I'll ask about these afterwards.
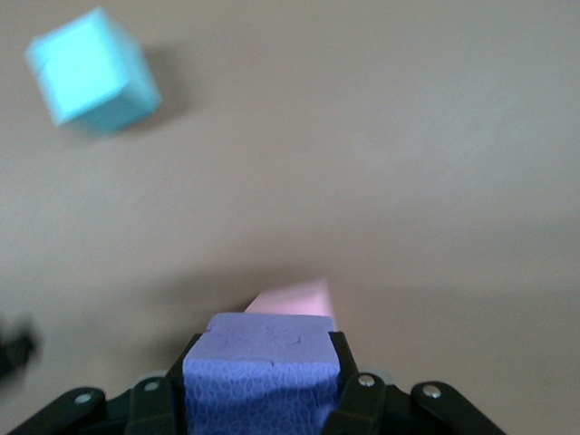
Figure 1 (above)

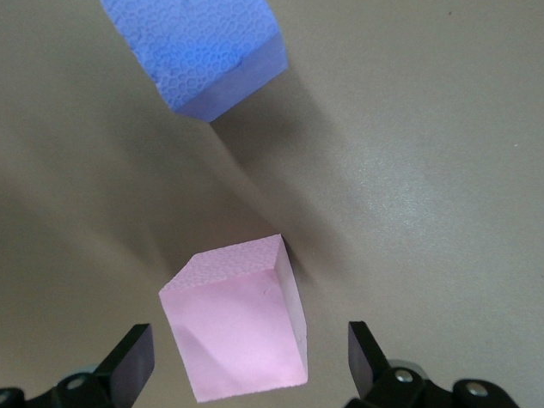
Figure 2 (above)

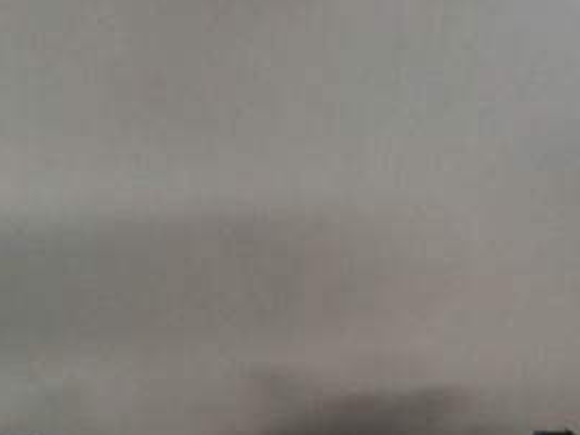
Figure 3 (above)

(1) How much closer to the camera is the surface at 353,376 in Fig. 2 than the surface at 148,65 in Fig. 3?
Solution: 6.2 cm
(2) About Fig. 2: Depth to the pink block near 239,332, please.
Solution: Approximately 15.5 cm
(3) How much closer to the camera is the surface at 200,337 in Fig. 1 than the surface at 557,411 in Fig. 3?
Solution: 6.7 cm
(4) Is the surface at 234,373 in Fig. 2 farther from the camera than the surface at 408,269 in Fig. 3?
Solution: No
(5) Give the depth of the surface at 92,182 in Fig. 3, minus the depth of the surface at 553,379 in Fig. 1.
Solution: -8.5 cm
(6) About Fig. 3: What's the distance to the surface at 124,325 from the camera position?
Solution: Approximately 21.7 cm
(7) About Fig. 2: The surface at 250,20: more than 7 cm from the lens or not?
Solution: Yes
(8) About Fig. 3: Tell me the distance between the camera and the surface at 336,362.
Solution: Approximately 21.2 cm
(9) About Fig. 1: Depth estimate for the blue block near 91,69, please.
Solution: Approximately 25.5 cm
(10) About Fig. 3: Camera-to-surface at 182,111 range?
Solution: Approximately 20.3 cm
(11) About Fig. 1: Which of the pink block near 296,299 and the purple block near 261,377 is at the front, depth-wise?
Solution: The purple block
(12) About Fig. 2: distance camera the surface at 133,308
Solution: Approximately 22.9 cm
